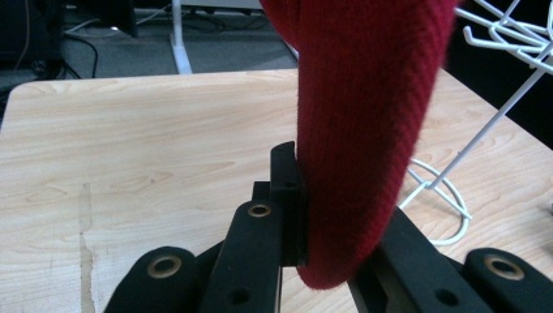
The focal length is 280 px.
Along the viewing direction, how far away is pixel (371,167)? Answer in cm. Round it. -> 6 centimetres.
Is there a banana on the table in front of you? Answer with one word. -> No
What depth would a depth sensor at the camera report for pixel (35,60)? Answer in cm. Round it. -> 120 centimetres.
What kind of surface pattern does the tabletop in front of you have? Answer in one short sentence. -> The tabletop has a pale wood-grain pattern.
Please tell me the depth of pixel (191,18) as seen from the camera. Answer in cm. Round it. -> 188 centimetres.
Depth difference? pixel (433,174) vs. the red cloth at (364,131). Answer in cm. Round it. -> 34 centimetres.
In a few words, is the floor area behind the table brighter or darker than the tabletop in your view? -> Darker than the tabletop
